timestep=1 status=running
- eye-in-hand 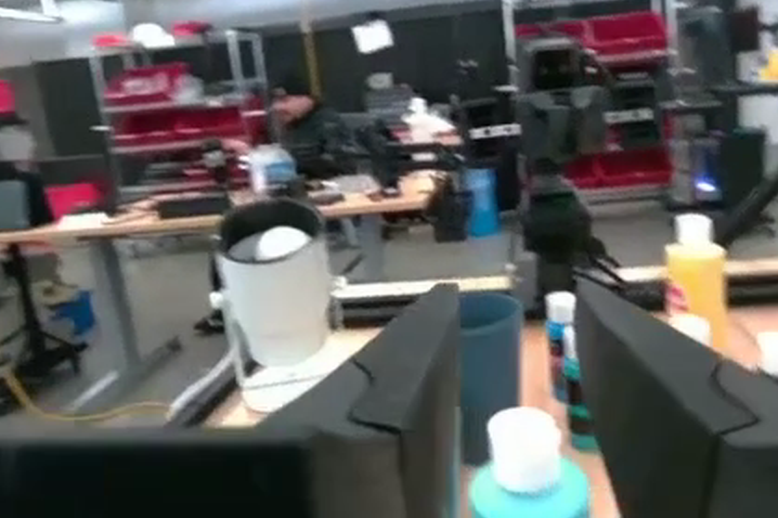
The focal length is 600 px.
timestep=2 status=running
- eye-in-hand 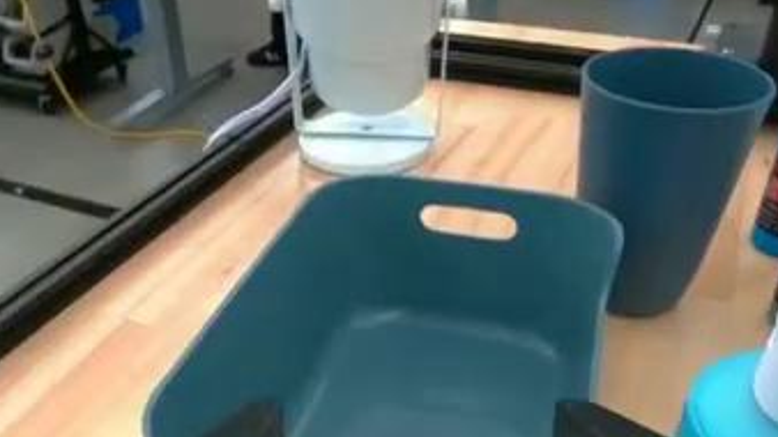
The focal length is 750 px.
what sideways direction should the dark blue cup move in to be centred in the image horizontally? left
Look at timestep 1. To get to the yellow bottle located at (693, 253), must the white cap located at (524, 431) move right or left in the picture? right
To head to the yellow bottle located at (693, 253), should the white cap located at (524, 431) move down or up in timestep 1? up
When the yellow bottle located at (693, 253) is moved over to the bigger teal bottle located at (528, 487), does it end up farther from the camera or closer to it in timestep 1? closer
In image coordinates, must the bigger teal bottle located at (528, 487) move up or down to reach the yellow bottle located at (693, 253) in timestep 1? up
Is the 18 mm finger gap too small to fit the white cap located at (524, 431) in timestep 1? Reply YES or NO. YES
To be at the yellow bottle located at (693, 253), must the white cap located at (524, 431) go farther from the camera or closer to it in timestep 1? farther
